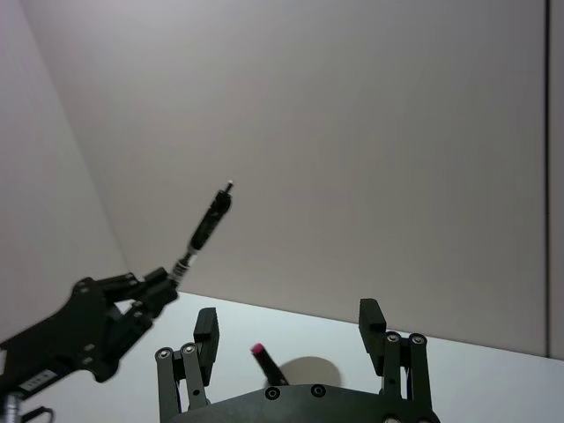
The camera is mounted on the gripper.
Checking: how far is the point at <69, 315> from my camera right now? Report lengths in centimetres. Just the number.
27.1
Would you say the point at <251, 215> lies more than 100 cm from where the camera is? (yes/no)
no
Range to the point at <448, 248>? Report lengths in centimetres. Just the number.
53.6
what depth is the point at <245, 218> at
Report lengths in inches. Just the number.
27.9
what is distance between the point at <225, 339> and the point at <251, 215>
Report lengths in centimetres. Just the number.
25.0
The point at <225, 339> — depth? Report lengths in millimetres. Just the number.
678
